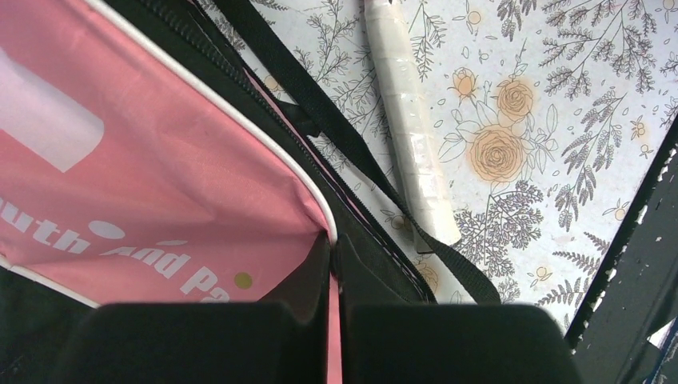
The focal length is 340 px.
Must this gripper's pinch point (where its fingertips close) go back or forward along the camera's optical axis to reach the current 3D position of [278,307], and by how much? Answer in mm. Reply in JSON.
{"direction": "back", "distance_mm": 114}

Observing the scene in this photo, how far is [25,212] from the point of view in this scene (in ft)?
0.52

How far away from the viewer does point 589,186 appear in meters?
0.25

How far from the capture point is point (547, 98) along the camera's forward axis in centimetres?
24.6

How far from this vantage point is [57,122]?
0.484 ft

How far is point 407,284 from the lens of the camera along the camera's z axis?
234 mm

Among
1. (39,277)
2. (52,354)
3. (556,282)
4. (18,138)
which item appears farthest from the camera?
(556,282)

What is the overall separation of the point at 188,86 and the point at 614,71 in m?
0.29

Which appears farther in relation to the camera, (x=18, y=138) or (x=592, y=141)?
(x=592, y=141)

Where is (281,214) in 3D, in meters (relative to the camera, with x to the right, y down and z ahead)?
(-0.026, 0.008, 0.149)

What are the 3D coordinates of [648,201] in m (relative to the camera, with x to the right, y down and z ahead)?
(0.227, 0.004, 0.251)

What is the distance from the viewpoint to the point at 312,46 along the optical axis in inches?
9.20

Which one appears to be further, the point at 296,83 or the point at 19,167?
the point at 296,83

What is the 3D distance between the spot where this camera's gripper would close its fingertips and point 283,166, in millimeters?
38

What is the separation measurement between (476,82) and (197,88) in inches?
7.43

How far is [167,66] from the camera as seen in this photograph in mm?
141

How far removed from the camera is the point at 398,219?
0.24m

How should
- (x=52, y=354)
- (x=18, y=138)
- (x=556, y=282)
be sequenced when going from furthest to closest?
(x=556, y=282)
(x=52, y=354)
(x=18, y=138)

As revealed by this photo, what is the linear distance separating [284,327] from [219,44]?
9.34 inches

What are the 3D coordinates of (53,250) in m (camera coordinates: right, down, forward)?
(-0.139, 0.026, 0.165)

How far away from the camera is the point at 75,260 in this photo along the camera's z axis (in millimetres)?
169

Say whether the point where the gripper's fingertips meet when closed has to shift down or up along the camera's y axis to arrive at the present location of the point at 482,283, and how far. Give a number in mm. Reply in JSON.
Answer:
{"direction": "down", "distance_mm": 42}

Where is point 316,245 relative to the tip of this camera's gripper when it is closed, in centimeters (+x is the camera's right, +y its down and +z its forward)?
(-0.7, -0.1, -2.4)

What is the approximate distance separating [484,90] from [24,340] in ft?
1.08

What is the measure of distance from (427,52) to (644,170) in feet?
0.60

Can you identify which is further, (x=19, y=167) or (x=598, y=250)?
(x=598, y=250)

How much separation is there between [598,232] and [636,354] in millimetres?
94
